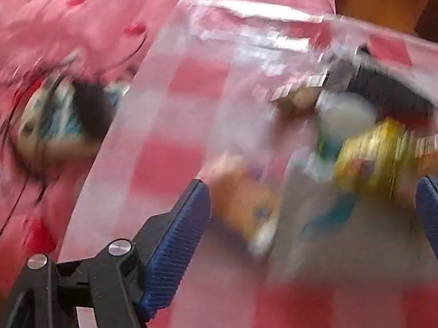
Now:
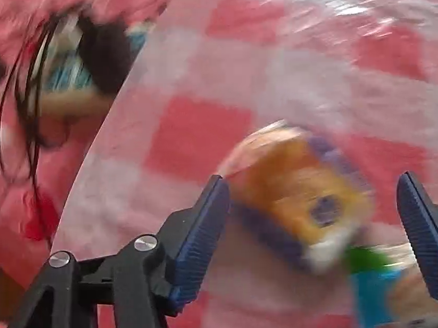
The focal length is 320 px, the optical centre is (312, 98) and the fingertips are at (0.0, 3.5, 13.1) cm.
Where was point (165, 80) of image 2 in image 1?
[140, 128]
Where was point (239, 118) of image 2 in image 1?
[196, 155]
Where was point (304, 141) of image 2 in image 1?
[248, 168]
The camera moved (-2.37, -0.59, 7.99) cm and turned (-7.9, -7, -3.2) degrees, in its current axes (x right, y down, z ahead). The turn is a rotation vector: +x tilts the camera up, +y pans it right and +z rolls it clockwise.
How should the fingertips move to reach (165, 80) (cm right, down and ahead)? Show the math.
Match in image 1: (140, 128)
Lens distortion: too large to triangulate
Estimated depth ≈ 20.0 cm
Right of the camera ≈ -9.9 cm
Down from the camera ≈ -1.2 cm
Offset = (right, down, depth) − fingertips = (-9.9, -1.2, 20.0) − (0.0, 3.5, 13.1) = (-9.9, -4.7, 6.9) cm
Between the fingers? no
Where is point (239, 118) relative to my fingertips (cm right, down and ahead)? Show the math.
Match in image 1: (196, 155)
Lens distortion: too large to triangulate
Estimated depth ≈ 19.4 cm
Right of the camera = (x − centre x) × depth ÷ focal length = (239 − 312) × 19.4 ÷ 320 = -4.4 cm
Down from the camera = (y − centre y) × depth ÷ focal length = (118 − 98) × 19.4 ÷ 320 = 1.2 cm
Offset = (right, down, depth) − fingertips = (-4.4, 1.2, 19.4) − (0.0, 3.5, 13.1) = (-4.4, -2.3, 6.3) cm
Between the fingers? no
